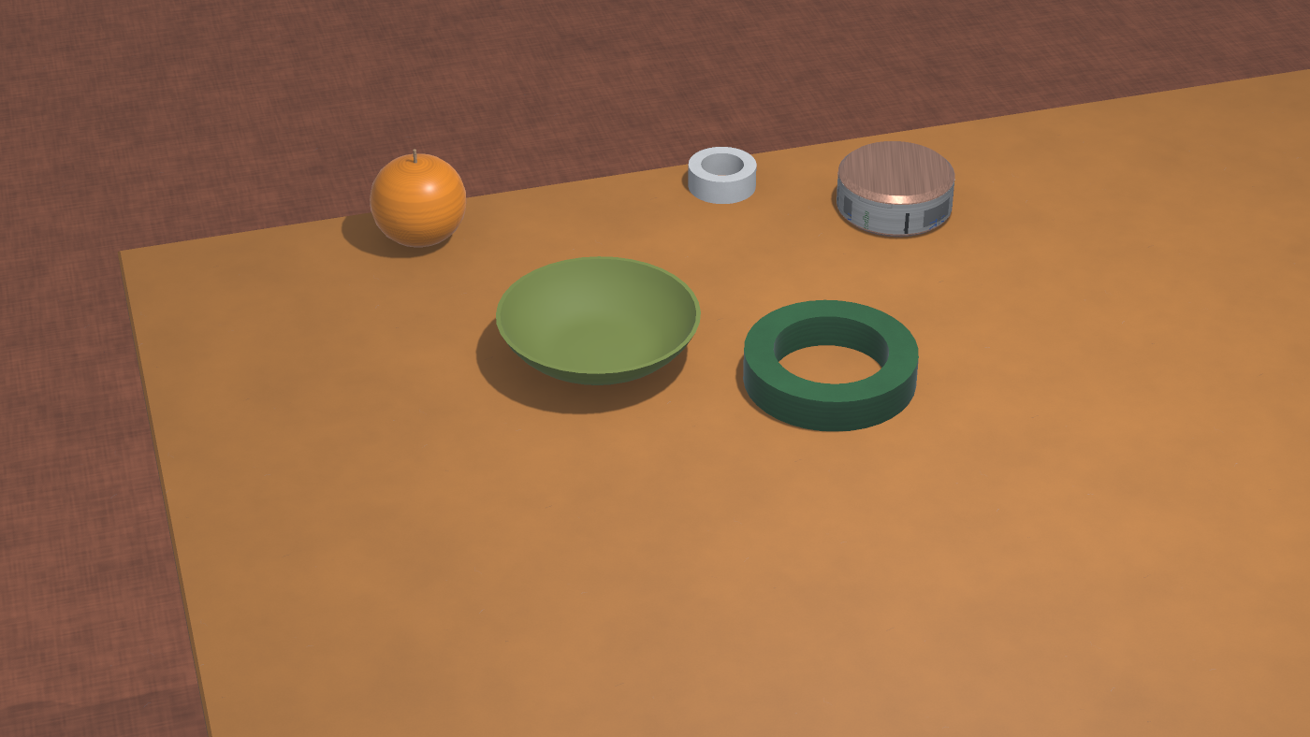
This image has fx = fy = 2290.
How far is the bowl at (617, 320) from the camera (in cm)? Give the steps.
True size ≈ 13.6 cm
Edge pixels: (496, 320), (699, 320)
Size in the image = 699 - 496 = 203 px
Distance = focal length · true size / size in the image = 2290 · 13.6 / 203 = 153.4 cm
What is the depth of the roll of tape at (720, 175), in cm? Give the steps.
True size ≈ 4.9 cm
Edge pixels: (689, 175), (755, 175)
Size in the image = 755 - 689 = 66 px
Distance = focal length · true size / size in the image = 2290 · 4.9 / 66 = 170.0 cm
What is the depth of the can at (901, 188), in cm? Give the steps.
True size ≈ 8.3 cm
Edge pixels: (838, 185), (953, 192)
Size in the image = √((953 - 838)² + (192 - 185)²) = 115 px
Distance = focal length · true size / size in the image = 2290 · 8.3 / 115 = 165.3 cm
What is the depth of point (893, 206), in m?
1.644
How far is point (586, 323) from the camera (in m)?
1.569
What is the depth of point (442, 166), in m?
1.629
